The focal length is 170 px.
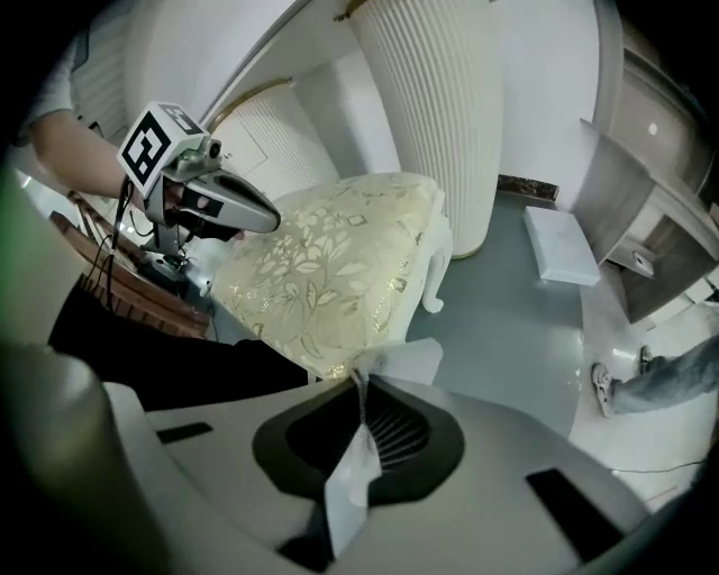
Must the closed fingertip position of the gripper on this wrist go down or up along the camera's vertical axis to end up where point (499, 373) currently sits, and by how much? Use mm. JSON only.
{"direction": "down", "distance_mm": 169}

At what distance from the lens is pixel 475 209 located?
38.9 cm

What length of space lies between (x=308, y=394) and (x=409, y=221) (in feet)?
0.487

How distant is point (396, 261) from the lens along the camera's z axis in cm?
12.7

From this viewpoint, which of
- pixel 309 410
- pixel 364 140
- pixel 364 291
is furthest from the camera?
pixel 364 140

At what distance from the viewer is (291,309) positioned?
0.139 metres

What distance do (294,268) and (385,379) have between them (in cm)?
12.2

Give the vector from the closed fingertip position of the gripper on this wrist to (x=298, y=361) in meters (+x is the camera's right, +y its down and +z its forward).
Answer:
(-0.044, 0.002, 0.017)

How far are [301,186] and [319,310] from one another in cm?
73.4

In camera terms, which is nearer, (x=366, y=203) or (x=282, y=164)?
(x=366, y=203)

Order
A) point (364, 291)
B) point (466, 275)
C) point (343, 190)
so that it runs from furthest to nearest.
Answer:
point (466, 275)
point (343, 190)
point (364, 291)

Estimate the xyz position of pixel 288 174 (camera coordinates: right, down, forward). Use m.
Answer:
(-0.307, -0.480, 0.584)

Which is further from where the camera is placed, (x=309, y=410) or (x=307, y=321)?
(x=307, y=321)

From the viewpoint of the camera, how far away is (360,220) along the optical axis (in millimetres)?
153

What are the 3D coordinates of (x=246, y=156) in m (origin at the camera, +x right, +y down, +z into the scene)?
(-0.445, -0.517, 0.472)

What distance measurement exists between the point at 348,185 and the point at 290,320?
0.596ft

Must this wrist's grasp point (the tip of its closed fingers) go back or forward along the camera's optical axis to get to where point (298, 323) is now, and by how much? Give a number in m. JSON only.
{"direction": "forward", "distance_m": 0.025}

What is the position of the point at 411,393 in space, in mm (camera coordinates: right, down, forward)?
(25, 53, 78)

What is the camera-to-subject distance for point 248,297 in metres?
0.158

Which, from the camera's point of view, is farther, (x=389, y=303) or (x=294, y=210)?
(x=294, y=210)

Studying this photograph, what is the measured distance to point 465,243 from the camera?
49.6 cm

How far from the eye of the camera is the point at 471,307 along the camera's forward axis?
47.9 cm

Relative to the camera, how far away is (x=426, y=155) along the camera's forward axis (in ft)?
1.017

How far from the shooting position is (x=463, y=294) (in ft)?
1.657

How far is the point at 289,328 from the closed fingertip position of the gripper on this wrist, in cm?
6.4

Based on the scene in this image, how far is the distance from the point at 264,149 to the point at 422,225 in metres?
0.712

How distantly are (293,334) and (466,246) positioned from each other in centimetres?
58.7
